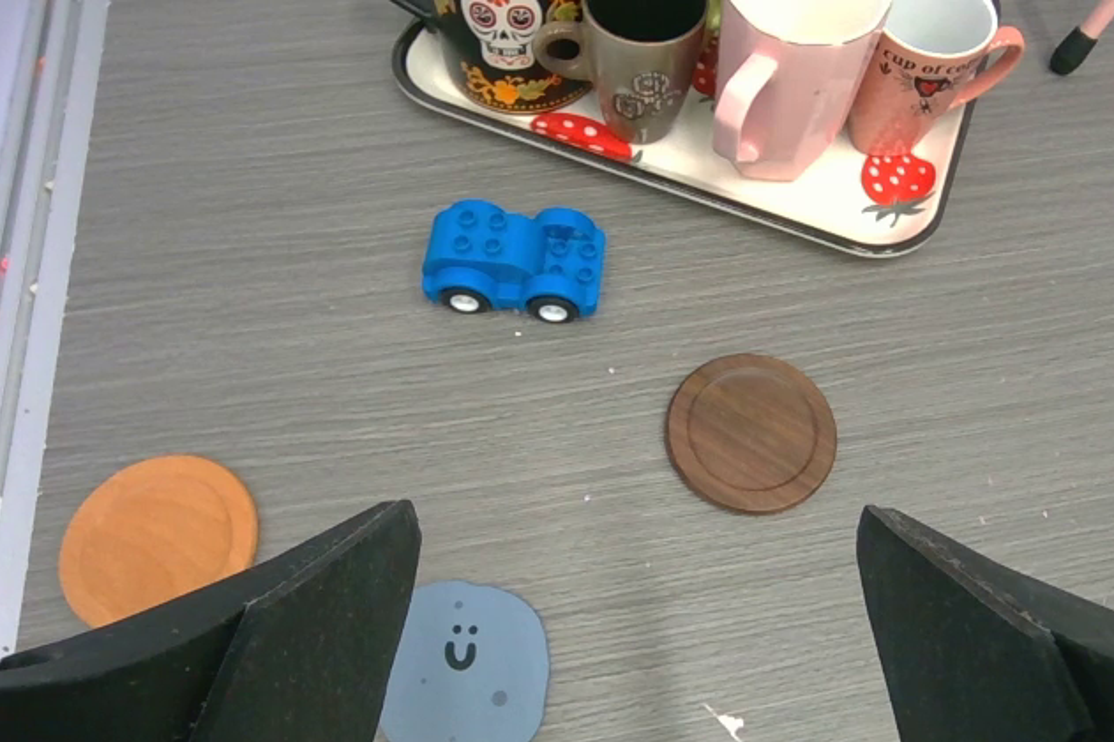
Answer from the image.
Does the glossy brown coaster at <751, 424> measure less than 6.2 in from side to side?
Yes
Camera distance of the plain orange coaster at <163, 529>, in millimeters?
Approximately 365 mm
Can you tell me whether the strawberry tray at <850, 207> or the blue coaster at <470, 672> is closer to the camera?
The blue coaster
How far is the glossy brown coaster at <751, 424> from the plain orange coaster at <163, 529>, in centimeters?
Approximately 29.5 cm
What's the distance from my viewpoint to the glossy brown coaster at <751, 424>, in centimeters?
Approximately 40.1 cm
